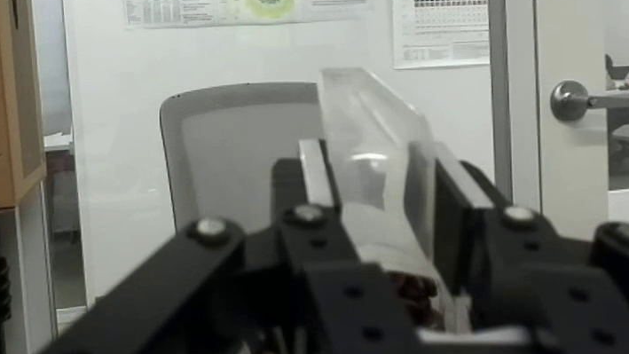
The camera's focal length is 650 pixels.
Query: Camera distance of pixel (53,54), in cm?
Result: 259.4 cm.
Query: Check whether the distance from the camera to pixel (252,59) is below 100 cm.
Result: no
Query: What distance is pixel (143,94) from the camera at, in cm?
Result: Looks like 275.6 cm.
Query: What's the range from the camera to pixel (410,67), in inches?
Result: The camera is 121.0 in from pixel (410,67).
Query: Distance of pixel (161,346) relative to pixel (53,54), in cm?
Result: Estimated: 276.3 cm.
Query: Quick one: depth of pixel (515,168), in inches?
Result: I'd say 63.0 in.
